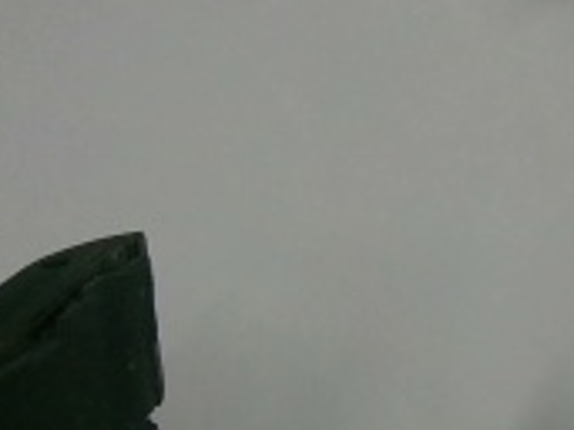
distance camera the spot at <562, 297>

19.7 cm.

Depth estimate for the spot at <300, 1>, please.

29.7 cm.

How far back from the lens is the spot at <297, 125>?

24.4 cm.

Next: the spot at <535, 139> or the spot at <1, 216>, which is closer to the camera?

The spot at <1, 216>.

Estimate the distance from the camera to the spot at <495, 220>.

21.7 cm.

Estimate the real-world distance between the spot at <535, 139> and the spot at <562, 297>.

7.0 cm.

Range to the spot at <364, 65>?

26.9 cm.

